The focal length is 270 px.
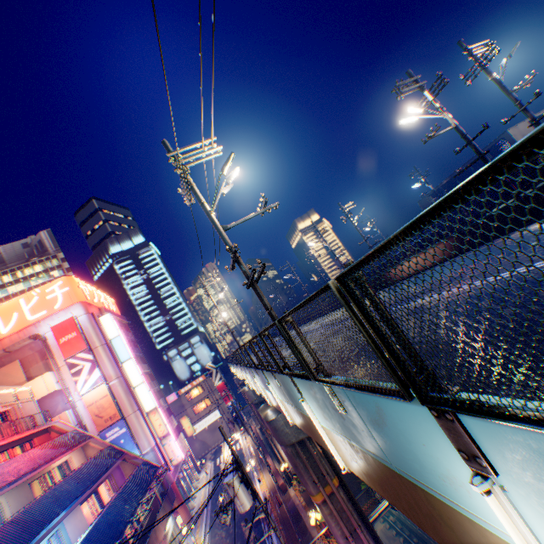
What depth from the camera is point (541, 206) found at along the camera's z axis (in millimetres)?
12641

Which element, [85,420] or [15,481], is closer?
[15,481]

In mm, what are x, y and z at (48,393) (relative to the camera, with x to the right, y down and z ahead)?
(-25417, 13895, 30984)

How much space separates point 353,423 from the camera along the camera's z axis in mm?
4328

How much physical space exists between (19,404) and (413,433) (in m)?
34.8

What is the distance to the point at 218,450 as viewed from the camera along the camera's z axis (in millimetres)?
49062

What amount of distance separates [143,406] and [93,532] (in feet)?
64.4

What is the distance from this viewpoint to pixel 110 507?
18.7 metres

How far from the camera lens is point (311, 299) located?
299 cm

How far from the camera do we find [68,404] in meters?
31.0

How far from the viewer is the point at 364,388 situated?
2951 mm

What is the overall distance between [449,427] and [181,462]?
44.9 meters

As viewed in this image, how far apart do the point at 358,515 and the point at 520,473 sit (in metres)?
16.3

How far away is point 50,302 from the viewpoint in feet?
111

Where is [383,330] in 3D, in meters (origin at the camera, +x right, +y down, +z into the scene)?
(0.87, 0.46, 2.13)

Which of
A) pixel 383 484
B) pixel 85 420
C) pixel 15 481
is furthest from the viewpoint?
pixel 85 420

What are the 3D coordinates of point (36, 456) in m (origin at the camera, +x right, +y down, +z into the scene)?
(-17.66, 13.77, 20.36)

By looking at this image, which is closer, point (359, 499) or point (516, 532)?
point (516, 532)

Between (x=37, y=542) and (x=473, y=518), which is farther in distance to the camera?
(x=37, y=542)

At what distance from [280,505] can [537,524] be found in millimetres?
28325

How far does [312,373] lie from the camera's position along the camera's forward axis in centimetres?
443

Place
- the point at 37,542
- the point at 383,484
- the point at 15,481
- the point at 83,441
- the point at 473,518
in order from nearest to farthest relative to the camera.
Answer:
the point at 473,518 < the point at 383,484 < the point at 37,542 < the point at 15,481 < the point at 83,441

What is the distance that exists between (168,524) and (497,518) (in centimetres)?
3251
